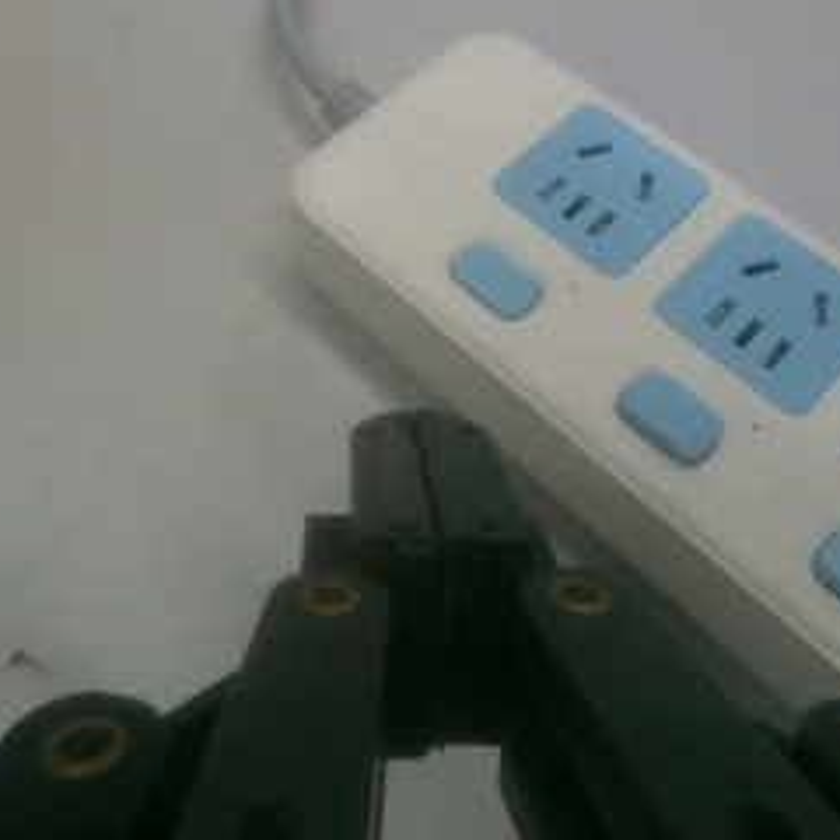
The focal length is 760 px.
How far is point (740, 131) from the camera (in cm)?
20.2
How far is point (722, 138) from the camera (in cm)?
20.1
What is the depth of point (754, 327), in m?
0.145
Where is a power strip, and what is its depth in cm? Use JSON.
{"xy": [827, 474], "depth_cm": 13.3}
